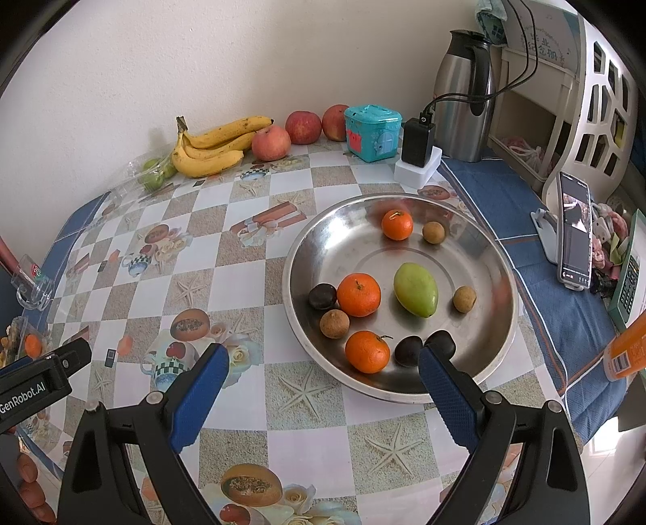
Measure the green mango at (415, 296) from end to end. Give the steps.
Physical span ≈ 4.7 cm
Edges: (415, 263), (415, 315)
Span in pixels = 315 - 263 = 52 px
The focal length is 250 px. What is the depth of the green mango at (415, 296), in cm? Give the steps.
Distance = focal length · physical span / span in pixels = 250 · 4.7 / 52 = 22.6 cm
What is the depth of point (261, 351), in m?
0.220
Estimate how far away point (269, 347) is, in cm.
22.2
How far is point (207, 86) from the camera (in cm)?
37.9
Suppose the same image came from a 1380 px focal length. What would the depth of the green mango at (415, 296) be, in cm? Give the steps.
Distance = focal length · physical span / span in pixels = 1380 · 4.7 / 52 = 124.7 cm
